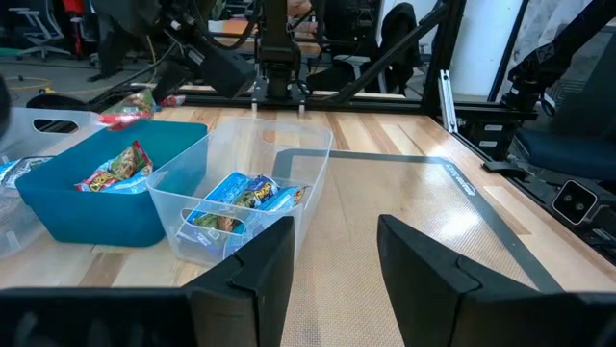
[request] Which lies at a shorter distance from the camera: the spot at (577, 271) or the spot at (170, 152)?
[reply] the spot at (577, 271)
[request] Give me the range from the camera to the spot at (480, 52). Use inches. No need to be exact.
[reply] 133 inches
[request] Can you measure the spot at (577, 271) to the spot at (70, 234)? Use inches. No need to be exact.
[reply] 20 inches
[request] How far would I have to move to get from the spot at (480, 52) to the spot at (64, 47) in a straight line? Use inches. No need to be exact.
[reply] 188 inches
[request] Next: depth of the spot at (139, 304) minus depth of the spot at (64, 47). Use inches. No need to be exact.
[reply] -142 inches
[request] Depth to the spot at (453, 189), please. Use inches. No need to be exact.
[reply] 18 inches
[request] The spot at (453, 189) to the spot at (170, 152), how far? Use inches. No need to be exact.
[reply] 16 inches
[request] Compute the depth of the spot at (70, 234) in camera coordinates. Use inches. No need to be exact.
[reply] 12 inches
